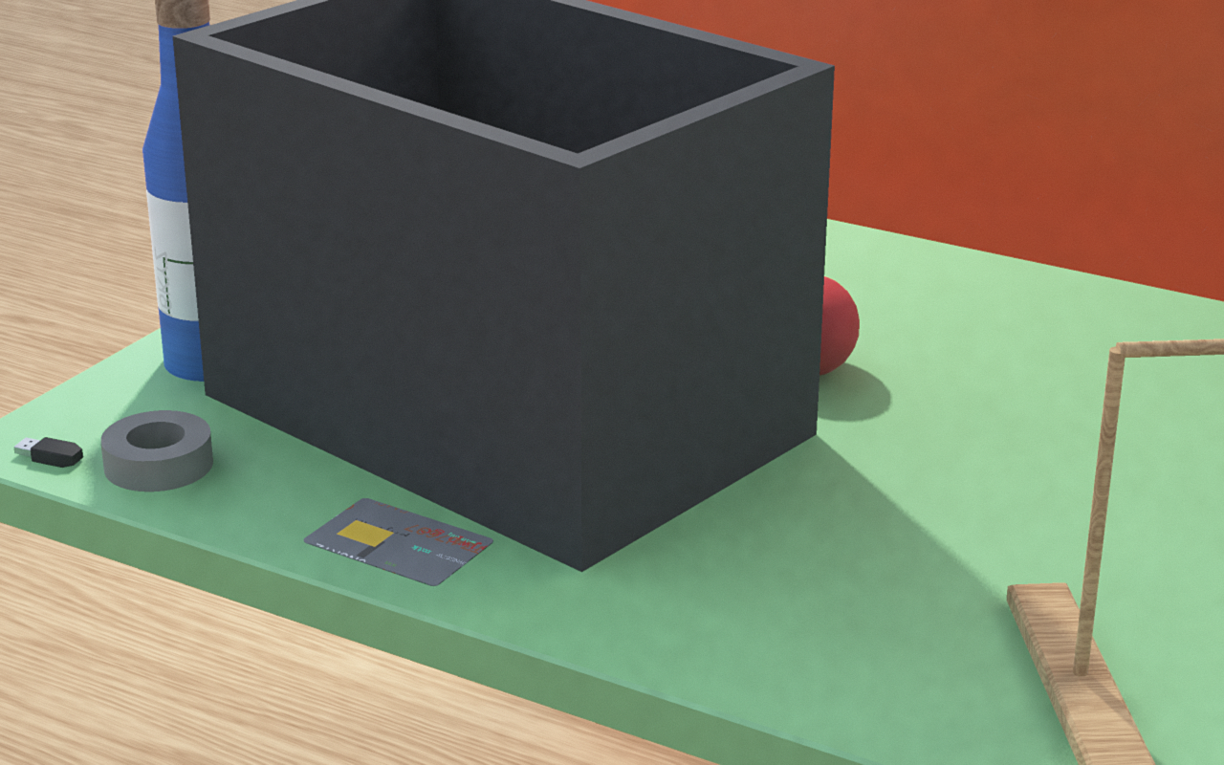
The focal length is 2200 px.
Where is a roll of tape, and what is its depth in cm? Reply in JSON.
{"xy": [157, 450], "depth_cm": 119.7}
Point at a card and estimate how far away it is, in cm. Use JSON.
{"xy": [399, 541], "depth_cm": 114.7}
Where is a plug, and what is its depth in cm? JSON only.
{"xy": [50, 451], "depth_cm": 121.7}
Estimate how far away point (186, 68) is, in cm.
120.1
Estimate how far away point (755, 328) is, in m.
1.176
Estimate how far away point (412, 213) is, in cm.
111.5
